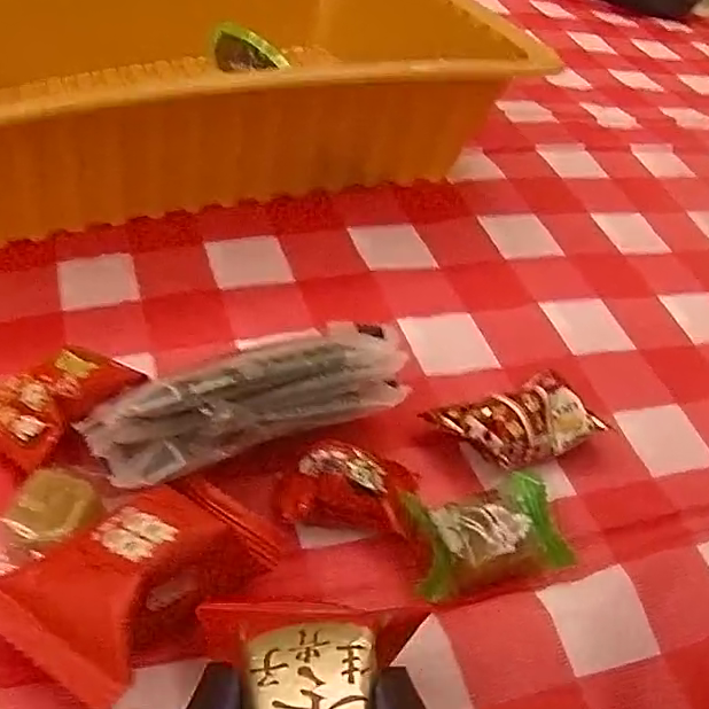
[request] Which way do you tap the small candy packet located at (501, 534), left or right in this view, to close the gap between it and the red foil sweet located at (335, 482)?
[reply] Left
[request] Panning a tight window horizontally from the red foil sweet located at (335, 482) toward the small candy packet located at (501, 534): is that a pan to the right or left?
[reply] Right
